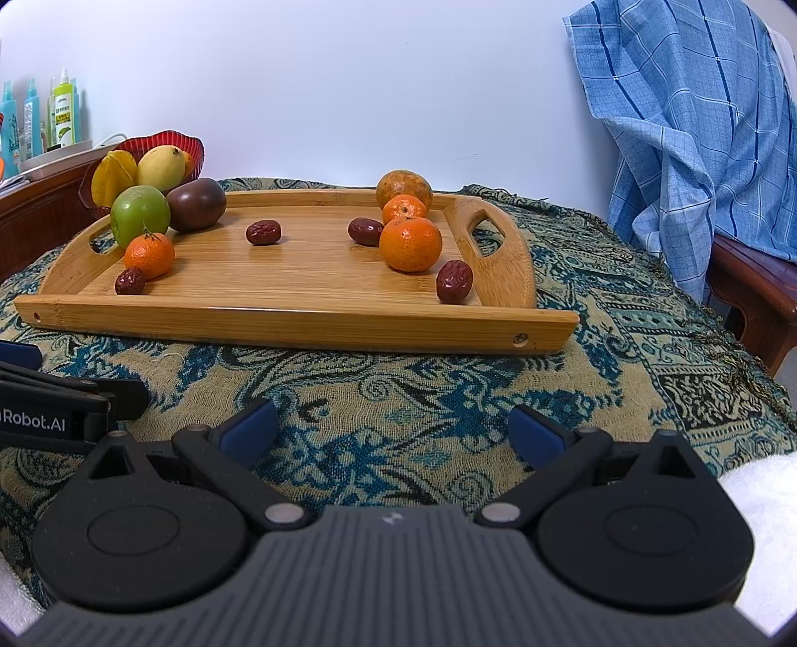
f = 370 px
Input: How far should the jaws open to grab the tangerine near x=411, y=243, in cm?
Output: Something like 4.1 centimeters.
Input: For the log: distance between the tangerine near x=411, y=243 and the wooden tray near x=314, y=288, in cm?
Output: Roughly 6.7 centimeters in a straight line.
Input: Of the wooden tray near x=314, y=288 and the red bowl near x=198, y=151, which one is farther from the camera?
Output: The red bowl is the more distant one.
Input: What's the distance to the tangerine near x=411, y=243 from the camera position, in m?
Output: Somewhere near 0.231 meters.
